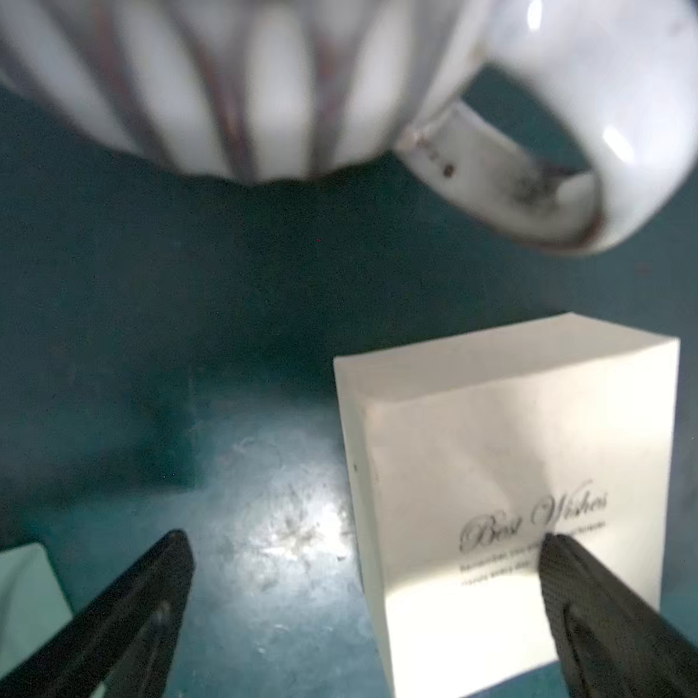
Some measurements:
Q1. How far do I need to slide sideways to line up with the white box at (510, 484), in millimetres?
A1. 31 right

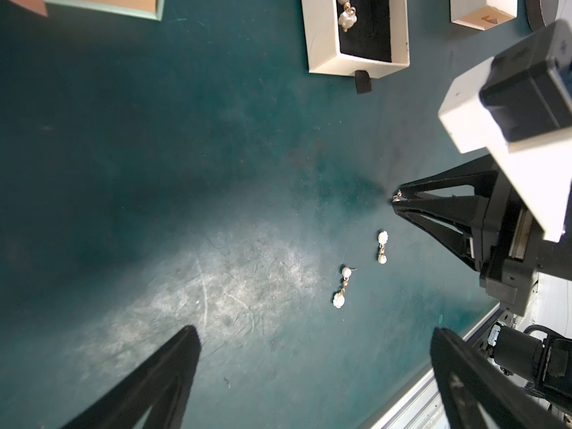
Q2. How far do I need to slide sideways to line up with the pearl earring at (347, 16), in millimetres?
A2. 19 right

